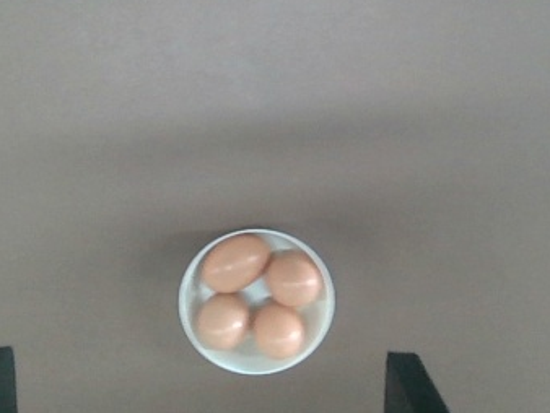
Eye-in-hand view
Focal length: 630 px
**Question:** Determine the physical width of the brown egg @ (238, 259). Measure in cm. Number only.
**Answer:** 5.5

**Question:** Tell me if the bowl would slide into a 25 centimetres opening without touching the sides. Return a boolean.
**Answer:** true

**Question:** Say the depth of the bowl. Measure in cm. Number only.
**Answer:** 50.4

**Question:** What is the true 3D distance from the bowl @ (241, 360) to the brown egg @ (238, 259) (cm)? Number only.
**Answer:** 8.3

